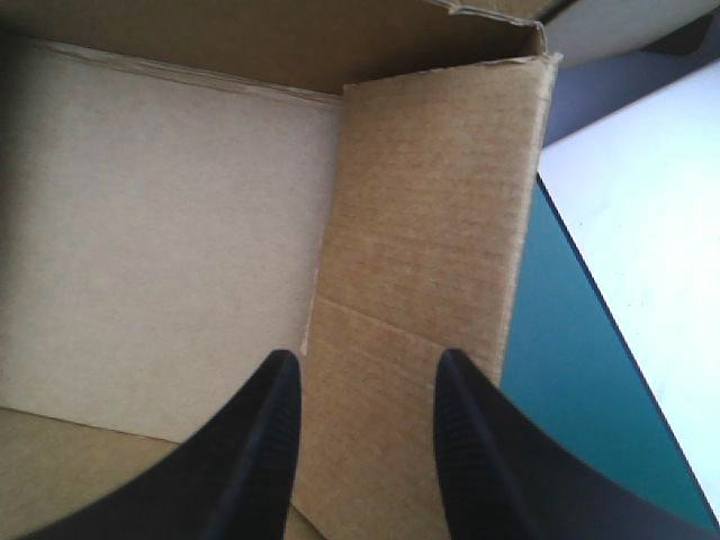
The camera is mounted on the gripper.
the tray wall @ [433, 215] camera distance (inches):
6.9
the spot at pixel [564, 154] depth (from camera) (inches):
10.7
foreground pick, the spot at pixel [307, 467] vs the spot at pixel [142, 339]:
spot at pixel [307, 467]
